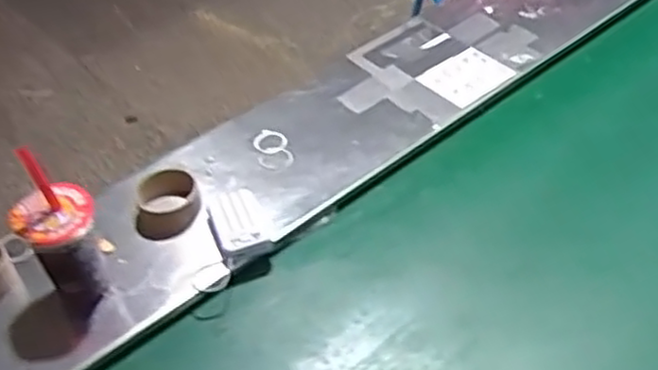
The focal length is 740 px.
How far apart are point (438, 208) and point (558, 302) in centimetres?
20.5

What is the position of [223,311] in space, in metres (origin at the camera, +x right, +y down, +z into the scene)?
(-0.130, 0.156, 0.908)

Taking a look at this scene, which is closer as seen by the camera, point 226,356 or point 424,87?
point 226,356

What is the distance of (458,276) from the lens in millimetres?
930

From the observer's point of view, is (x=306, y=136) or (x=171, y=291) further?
(x=306, y=136)

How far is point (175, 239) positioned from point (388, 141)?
1.096 ft

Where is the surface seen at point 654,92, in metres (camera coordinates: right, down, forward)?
(0.518, -0.146, 1.172)

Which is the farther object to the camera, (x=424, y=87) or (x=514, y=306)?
(x=424, y=87)

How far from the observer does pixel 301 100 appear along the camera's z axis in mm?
1146

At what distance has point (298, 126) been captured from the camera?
1109 mm

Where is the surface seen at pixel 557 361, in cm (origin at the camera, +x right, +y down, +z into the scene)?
(26.7, 20.6, 85.9)

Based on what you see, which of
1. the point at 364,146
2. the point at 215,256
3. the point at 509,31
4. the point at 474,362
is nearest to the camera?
the point at 474,362

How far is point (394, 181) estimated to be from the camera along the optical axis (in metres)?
1.043

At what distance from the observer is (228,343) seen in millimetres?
874

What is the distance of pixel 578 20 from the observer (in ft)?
4.270

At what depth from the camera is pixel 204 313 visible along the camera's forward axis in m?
0.903

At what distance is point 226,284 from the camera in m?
0.918

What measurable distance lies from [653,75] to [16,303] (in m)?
1.019

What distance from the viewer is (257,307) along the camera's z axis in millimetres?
909

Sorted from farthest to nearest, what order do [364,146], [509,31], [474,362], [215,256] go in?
[509,31]
[364,146]
[215,256]
[474,362]

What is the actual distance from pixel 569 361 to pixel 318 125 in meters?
0.489

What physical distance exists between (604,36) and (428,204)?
51.6 centimetres

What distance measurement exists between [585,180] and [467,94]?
0.787ft
